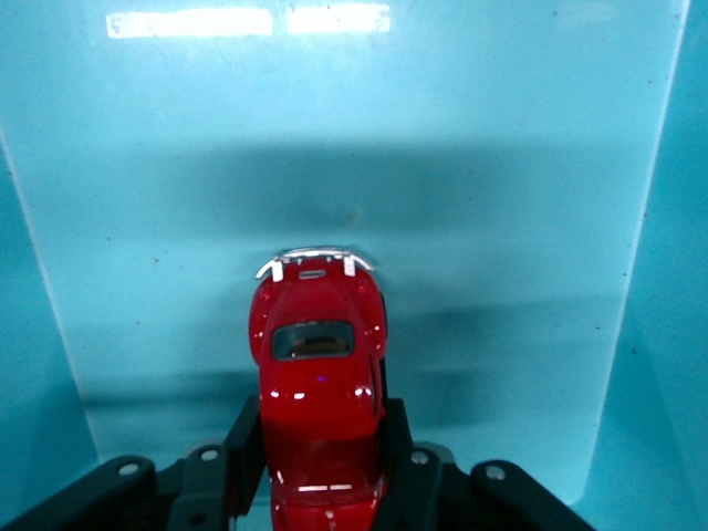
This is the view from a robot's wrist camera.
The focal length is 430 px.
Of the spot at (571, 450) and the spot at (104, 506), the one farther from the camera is the spot at (571, 450).
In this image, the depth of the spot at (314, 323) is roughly 4.9 inches.
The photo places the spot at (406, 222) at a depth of 6.0 inches.
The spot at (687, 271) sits 5.5 inches from the camera.
